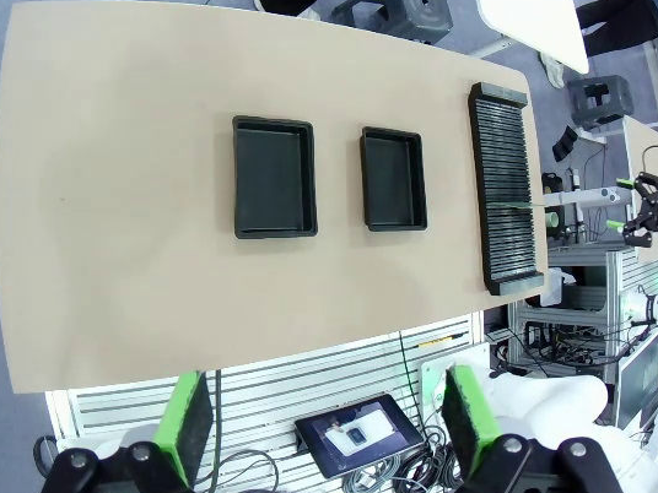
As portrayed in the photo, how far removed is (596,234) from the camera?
2803 mm

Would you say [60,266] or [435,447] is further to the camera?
[435,447]

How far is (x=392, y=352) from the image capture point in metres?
0.994

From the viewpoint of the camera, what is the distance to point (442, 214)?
0.897 metres

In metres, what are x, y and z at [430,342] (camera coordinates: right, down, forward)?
(0.248, 0.236, 1.053)

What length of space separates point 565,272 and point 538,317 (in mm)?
401

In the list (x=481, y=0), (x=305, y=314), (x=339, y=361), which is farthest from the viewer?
(x=481, y=0)

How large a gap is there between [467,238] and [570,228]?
2.045 metres

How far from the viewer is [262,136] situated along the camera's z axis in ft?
2.307

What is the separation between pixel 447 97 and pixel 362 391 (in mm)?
681

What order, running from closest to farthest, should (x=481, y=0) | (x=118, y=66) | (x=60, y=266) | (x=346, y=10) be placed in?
(x=60, y=266) → (x=118, y=66) → (x=481, y=0) → (x=346, y=10)

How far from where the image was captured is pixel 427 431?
1027 mm

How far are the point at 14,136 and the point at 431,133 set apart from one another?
0.768 meters

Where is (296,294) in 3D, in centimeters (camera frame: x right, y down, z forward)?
(-5.4, 8.0, 73.2)

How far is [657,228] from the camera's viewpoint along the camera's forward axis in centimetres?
66.1

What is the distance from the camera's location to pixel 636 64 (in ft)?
11.468

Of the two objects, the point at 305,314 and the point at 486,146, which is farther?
the point at 486,146

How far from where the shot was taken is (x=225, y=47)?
2.198 feet

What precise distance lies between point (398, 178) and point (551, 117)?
7.960 feet

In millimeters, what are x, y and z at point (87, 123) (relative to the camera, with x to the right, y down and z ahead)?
(-352, -180, 565)

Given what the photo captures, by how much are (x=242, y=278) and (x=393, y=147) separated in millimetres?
384

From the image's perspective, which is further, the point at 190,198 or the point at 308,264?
the point at 308,264

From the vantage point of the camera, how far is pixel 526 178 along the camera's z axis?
1.012 meters
